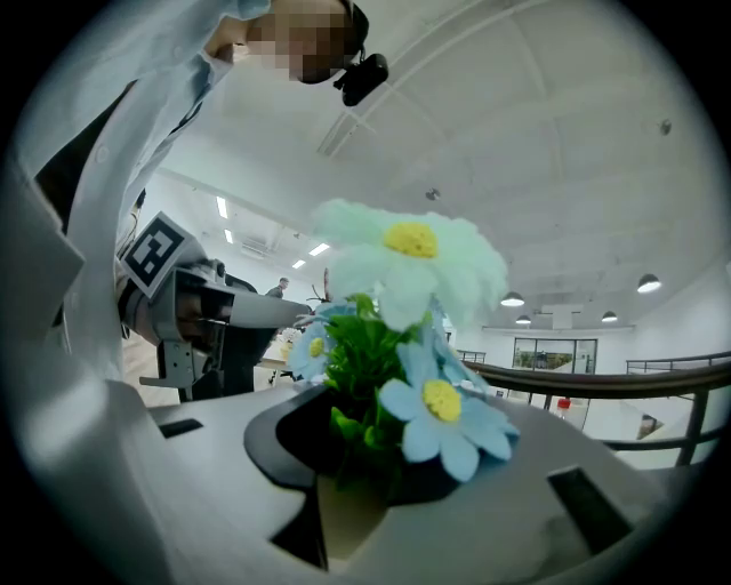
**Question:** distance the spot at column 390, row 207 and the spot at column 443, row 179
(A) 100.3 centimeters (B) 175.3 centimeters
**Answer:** A

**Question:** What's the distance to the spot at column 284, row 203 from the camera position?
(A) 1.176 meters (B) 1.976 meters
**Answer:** B

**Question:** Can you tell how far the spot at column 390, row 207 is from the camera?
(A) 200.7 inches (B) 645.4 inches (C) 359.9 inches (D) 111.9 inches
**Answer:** D

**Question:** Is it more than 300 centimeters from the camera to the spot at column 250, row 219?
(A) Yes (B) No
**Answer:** A

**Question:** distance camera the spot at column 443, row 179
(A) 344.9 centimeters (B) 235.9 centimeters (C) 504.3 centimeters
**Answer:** B

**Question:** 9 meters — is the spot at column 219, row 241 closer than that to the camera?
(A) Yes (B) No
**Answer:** A

